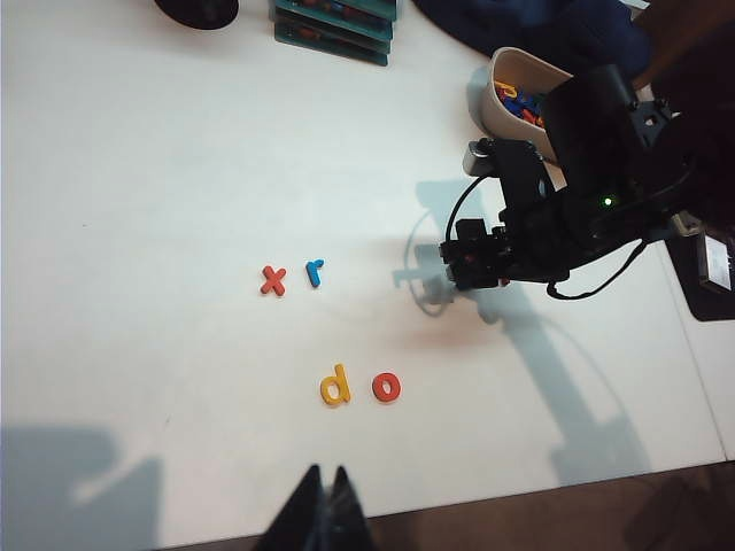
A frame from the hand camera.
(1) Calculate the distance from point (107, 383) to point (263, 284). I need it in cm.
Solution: around 13.9 centimetres
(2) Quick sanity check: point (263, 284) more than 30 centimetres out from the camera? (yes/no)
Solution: yes
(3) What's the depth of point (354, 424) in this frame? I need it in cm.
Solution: around 43.0 centimetres
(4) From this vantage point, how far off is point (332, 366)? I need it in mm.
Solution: around 442 millimetres
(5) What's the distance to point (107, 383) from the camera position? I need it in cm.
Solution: around 37.5 centimetres
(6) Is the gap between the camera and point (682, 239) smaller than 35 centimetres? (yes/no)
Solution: no
